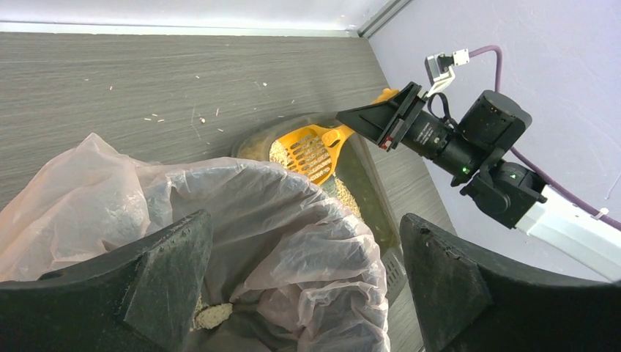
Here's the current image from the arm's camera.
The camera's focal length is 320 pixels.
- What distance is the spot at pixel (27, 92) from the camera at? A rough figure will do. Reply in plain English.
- It's roughly 385 mm from the lens.
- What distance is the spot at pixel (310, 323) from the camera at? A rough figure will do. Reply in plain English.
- It's roughly 291 mm from the lens.
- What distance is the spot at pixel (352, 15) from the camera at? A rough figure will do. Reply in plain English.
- It's roughly 767 mm from the lens.
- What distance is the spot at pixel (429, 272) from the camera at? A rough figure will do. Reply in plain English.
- It's roughly 111 mm from the lens.
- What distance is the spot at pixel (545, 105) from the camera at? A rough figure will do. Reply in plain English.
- It's roughly 638 mm from the lens.
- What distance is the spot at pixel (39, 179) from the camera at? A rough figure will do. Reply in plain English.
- It's roughly 175 mm from the lens.
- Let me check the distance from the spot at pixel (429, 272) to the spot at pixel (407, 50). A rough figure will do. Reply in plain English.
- That's roughly 804 mm.
